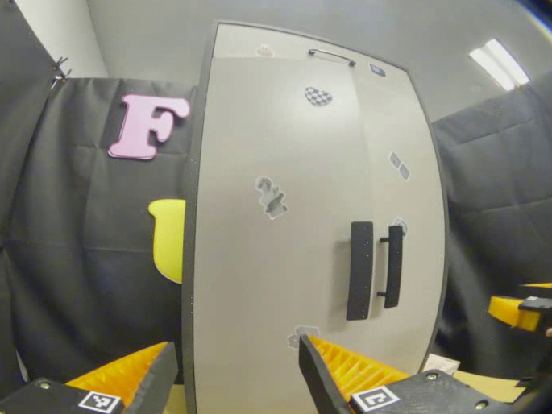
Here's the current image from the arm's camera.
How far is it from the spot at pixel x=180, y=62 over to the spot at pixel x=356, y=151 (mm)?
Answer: 2468 mm.
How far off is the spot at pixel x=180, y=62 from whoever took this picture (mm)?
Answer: 2080 mm.
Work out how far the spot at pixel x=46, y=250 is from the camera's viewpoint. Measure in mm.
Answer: 596 mm.
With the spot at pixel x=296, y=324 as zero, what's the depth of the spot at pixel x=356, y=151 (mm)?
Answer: 86 mm.
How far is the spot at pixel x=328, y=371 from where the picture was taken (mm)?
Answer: 96 mm.
